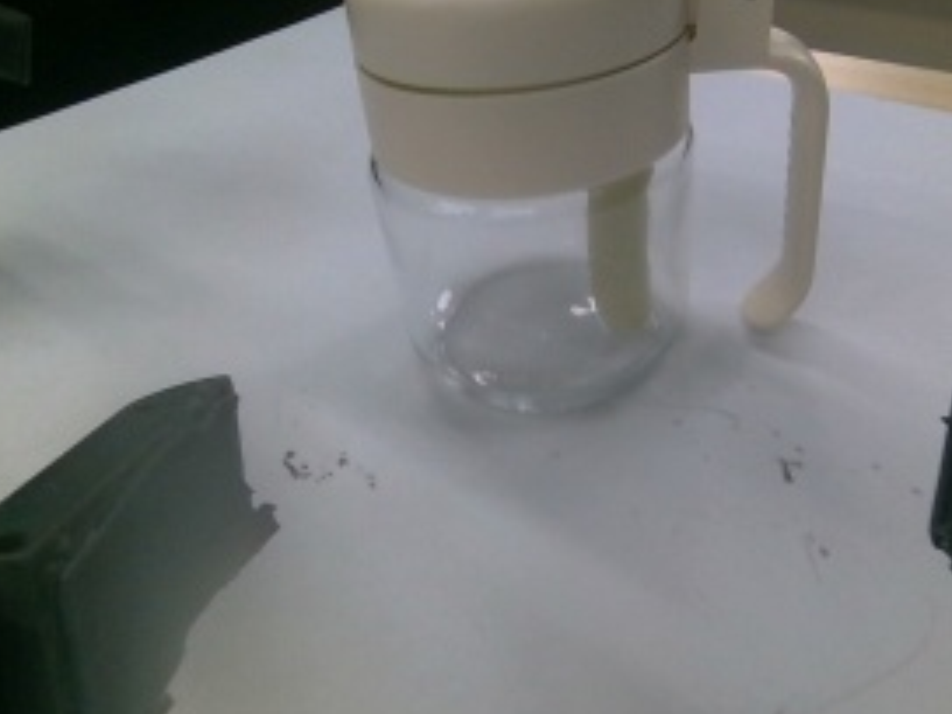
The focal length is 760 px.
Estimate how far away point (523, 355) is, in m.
0.201
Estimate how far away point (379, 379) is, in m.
0.232
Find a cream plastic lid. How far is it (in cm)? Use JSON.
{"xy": [484, 15], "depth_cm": 14.4}
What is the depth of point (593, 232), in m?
0.176
